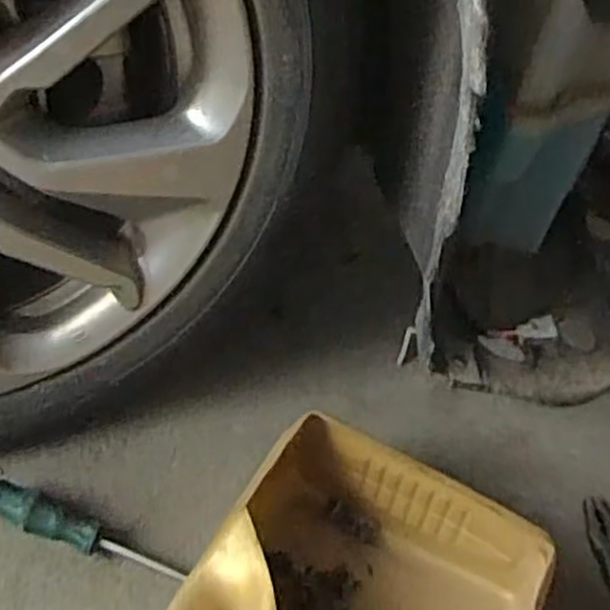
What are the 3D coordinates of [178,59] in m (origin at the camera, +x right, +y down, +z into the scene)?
(-0.086, -0.165, 0.493)

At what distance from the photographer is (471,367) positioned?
1.698 ft

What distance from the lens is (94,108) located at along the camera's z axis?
498 millimetres

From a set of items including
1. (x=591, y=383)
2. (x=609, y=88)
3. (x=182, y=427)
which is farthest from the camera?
(x=182, y=427)

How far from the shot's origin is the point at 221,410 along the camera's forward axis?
27.06 inches

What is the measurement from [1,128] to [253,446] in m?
0.348

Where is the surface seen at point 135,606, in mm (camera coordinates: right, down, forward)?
(-125, 220, 553)

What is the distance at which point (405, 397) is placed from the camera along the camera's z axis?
2.383ft

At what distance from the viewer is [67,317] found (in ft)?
1.932

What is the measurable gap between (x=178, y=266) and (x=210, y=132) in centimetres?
11.7

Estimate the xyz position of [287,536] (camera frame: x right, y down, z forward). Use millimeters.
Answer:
(-15, 182, 602)

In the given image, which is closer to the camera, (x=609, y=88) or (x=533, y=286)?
(x=609, y=88)

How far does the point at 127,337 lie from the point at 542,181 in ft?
1.087

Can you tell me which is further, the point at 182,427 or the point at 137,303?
the point at 182,427

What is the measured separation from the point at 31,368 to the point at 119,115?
0.216 meters

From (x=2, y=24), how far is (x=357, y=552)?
46.4 cm

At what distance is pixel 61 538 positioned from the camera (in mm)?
578

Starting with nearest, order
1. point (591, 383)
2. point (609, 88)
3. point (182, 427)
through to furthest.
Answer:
point (609, 88) → point (591, 383) → point (182, 427)

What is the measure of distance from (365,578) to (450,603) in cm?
6.5

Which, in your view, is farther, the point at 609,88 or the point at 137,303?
the point at 137,303

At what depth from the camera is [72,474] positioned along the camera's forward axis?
2.063ft

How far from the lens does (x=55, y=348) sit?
587 millimetres

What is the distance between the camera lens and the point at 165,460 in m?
0.649
